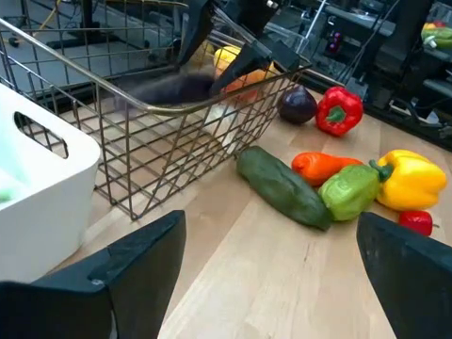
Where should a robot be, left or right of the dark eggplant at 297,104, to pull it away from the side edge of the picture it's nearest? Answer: left
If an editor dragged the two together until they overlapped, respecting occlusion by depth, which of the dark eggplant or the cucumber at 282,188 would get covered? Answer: the dark eggplant
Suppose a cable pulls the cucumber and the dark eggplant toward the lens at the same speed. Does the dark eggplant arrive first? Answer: no
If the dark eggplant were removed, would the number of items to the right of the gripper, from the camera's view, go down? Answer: yes
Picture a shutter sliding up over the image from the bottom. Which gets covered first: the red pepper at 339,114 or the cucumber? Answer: the cucumber
